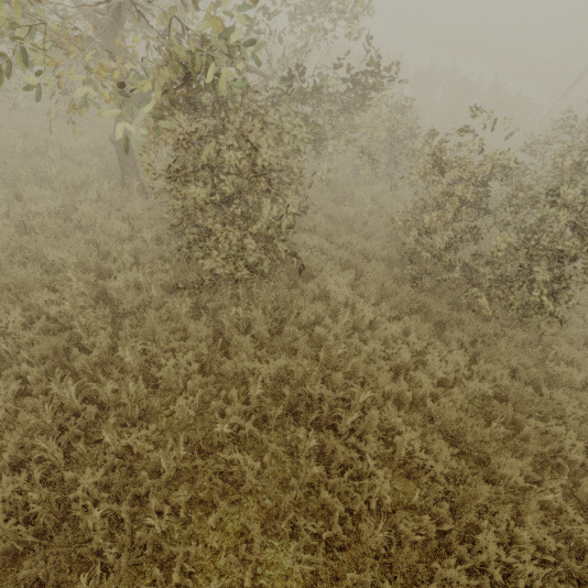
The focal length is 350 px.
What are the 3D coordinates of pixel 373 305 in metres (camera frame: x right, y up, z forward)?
(1.78, -0.29, 8.00)

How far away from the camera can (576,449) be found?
5.47 meters

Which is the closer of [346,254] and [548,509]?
[548,509]

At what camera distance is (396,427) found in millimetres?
5643

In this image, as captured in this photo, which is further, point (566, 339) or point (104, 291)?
point (566, 339)

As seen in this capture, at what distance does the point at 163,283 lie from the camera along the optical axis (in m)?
6.96

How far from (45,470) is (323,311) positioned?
517 centimetres

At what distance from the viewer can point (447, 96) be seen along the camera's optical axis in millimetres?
22019

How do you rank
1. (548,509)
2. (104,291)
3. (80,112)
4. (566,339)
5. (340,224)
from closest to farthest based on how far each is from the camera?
(80,112) → (548,509) → (104,291) → (566,339) → (340,224)

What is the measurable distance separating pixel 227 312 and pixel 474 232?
5.36 meters

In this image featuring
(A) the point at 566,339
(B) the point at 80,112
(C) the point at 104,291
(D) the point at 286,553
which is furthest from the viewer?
(A) the point at 566,339

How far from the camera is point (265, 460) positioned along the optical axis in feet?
16.0

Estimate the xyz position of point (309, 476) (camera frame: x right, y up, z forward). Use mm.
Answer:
(193, -2292, 4299)

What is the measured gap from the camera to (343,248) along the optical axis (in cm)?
890

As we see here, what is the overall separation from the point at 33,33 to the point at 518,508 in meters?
9.50

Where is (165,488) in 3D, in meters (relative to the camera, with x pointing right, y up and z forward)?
(-1.66, -2.51, 4.34)

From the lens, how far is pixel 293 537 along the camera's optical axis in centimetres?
439

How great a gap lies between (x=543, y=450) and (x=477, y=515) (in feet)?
5.32

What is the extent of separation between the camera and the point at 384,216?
31.6ft

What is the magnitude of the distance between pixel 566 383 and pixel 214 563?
671cm

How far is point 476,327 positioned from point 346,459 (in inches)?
157

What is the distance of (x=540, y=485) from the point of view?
17.9 ft

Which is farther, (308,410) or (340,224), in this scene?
(340,224)
